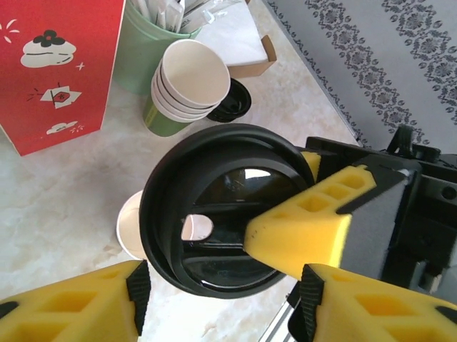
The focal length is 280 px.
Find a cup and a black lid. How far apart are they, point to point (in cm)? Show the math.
Cup: pixel (196, 76), depth ≈ 37.8 cm
Black lid: pixel (229, 172), depth ≈ 11.6 cm
Gap across the image ≈ 13.6 cm
Depth gap = 37.8 − 11.6 = 26.2 cm
Straight-line distance = √(gap across the image² + depth gap²) = √(13.6² + 26.2²) = 29.5 cm
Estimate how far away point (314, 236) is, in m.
0.11
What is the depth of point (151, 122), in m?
0.41
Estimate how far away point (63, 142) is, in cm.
39.2
